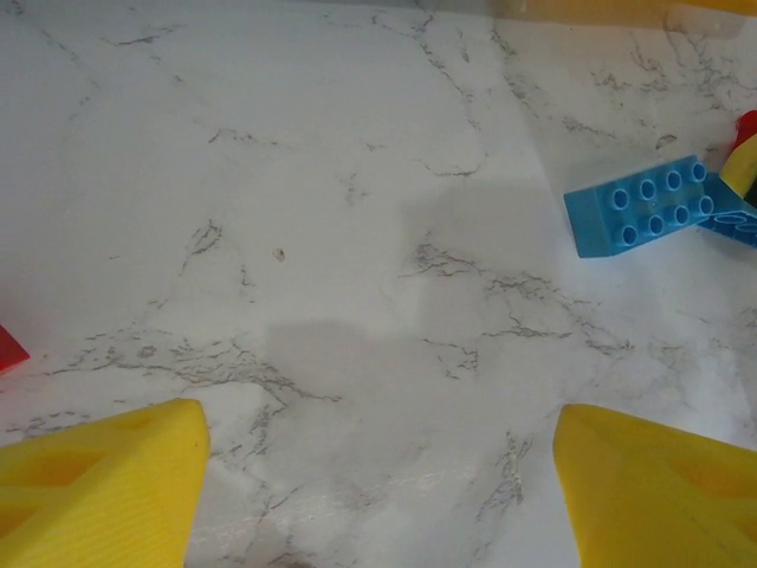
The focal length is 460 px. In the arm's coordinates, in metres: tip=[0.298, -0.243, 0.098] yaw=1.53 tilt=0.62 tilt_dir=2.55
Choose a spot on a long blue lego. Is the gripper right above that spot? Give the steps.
Long blue lego: pixel (623, 213)
Where the gripper would land: (302, 360)
Offset right in the image ≈ 0.135 m
Offset up in the image ≈ 0.062 m
Image right, in the arm's axes = (cos(yaw), sin(yaw)) = (cos(1.53), sin(1.53)) = (0.041, 0.999)
Image up, in the arm's axes = (-sin(yaw), cos(yaw)) = (-0.999, 0.041)
Move = offset right × image right + offset up × image up = 0.135 × (0.041, 0.999) + 0.062 × (-0.999, 0.041) = (-0.056, 0.137) m
Goal = tip + move = (0.298, -0.243) + (-0.056, 0.137) = (0.242, -0.106) m
Length of the move = √((-0.056)² + 0.137²) = 0.148 m
Lined up (within 0.02 m)? 0.148 ≥ 0.02, so no
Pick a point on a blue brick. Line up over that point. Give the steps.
Blue brick: pixel (735, 218)
Where the gripper would land: (302, 360)
Offset right in the image ≈ 0.202 m
Offset up in the image ≈ 0.063 m
Image right, in the arm's axes = (cos(yaw), sin(yaw)) = (cos(1.53), sin(1.53)) = (0.041, 0.999)
Image up, in the arm's axes = (-sin(yaw), cos(yaw)) = (-0.999, 0.041)
Move = offset right × image right + offset up × image up = 0.202 × (0.041, 0.999) + 0.063 × (-0.999, 0.041) = (-0.055, 0.204) m
Goal = tip + move = (0.298, -0.243) + (-0.055, 0.204) = (0.243, -0.039) m
Length of the move = √((-0.055)² + 0.204²) = 0.211 m
Already lined up (within 0.02 m)? 0.211 ≥ 0.02, so no
